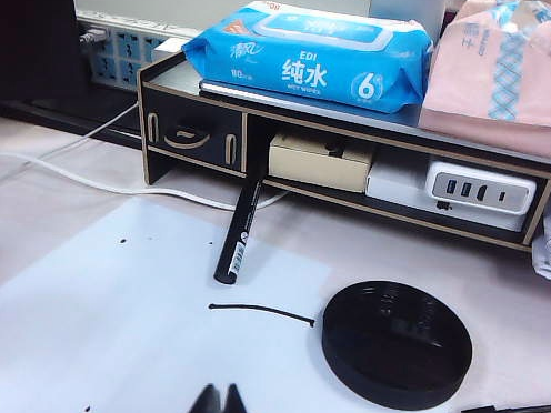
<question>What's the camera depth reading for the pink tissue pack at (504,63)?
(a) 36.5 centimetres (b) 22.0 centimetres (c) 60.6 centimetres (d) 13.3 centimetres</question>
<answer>a</answer>
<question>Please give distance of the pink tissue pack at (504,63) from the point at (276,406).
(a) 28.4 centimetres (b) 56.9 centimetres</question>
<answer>a</answer>
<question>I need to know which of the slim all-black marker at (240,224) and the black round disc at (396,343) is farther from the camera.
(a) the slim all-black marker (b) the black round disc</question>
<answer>a</answer>
